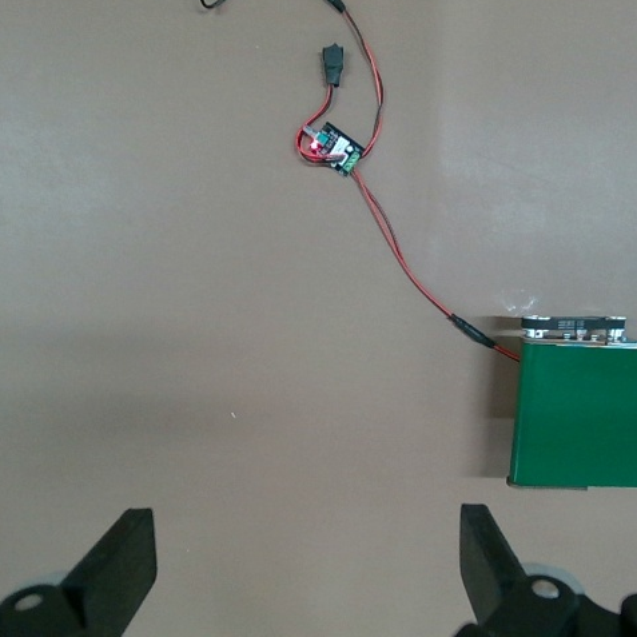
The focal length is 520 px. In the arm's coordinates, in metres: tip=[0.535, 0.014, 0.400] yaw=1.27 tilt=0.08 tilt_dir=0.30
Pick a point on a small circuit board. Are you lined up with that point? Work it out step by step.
Small circuit board: pixel (329, 143)
Going straight down, the gripper lands at: (318, 323)
Error right in the image ~ 0.017 m
Error up in the image ~ 0.188 m
Image right, in the arm's axes = (cos(yaw), sin(yaw)) = (cos(1.27), sin(1.27)) = (0.296, 0.955)
Image up, in the arm's axes = (-sin(yaw), cos(yaw)) = (-0.955, 0.296)
Move = error right * image right + error up * image up = 0.017 * (0.296, 0.955) + 0.188 * (-0.955, 0.296) = (-0.175, 0.072) m
Goal = tip + move = (0.535, 0.014) + (-0.175, 0.072) = (0.360, 0.086) m
Distance to move = sqrt((-0.175)**2 + 0.072**2) = 0.189 m
Lined up (within 0.02 m)? 0.189 >= 0.02, so no
